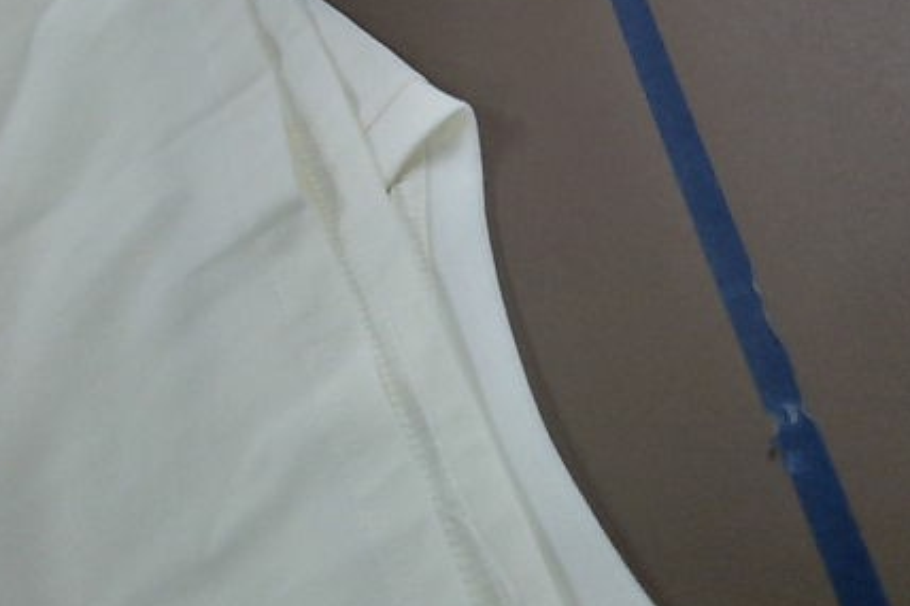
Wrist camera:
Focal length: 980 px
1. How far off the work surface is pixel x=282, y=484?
0.0 centimeters
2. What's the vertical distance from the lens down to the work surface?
23.9 centimeters
